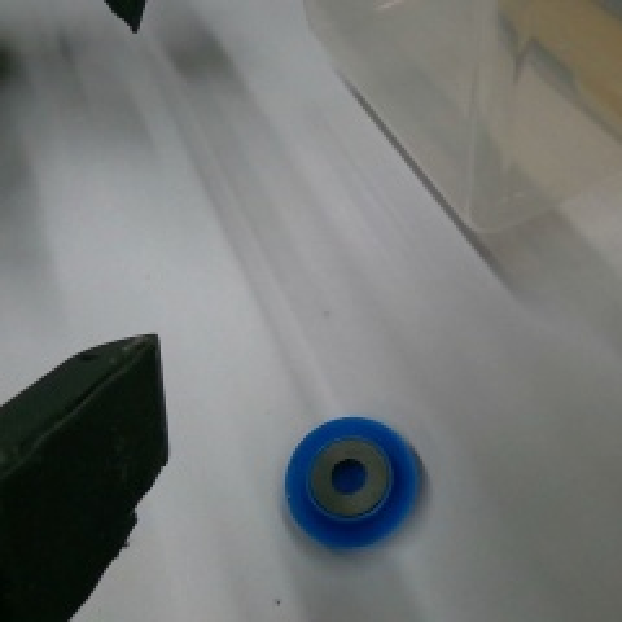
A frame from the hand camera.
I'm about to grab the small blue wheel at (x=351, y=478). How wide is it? 29mm
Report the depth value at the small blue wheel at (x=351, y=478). It's roughly 126mm from the lens.
